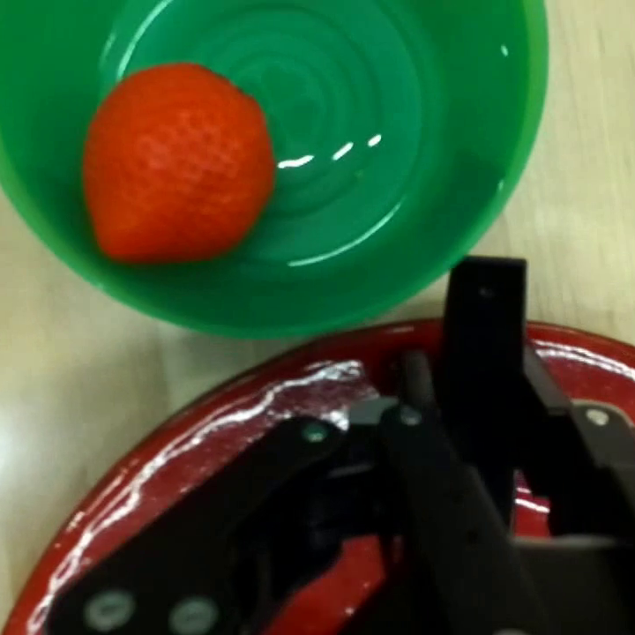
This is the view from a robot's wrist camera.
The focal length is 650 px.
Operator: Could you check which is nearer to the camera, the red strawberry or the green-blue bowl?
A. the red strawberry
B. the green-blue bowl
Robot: A.
